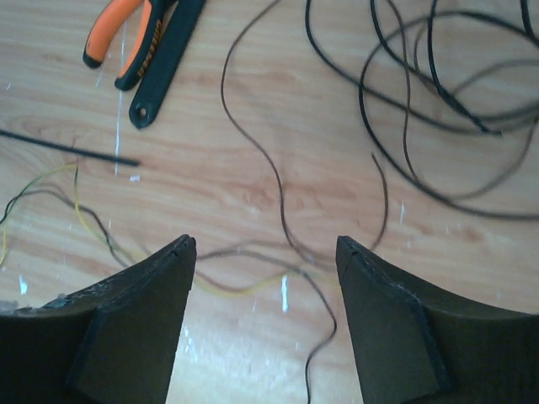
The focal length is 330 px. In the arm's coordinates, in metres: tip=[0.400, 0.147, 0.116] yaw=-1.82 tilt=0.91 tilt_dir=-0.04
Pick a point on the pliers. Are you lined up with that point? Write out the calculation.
Pliers: pixel (109, 21)
Spot straight below the gripper: (292, 228)
Gap right in the picture ≈ -0.146 m
Gap up in the picture ≈ 0.167 m
Picture right, in the arm's axes = (cos(yaw), sin(yaw)) = (cos(-1.82), sin(-1.82)) = (-0.247, -0.969)
Picture up, in the arm's axes = (-sin(yaw), cos(yaw)) = (0.969, -0.247)
Move = gap right · picture right + gap up · picture up = -0.146 · (-0.247, -0.969) + 0.167 · (0.969, -0.247) = (0.198, 0.100) m
New position = tip + move = (0.400, 0.147) + (0.198, 0.100) = (0.598, 0.247) m
Distance to move = √(0.198² + 0.100²) = 0.222 m
Lined up (within 0.02 m)? 0.222 ≥ 0.02, so no
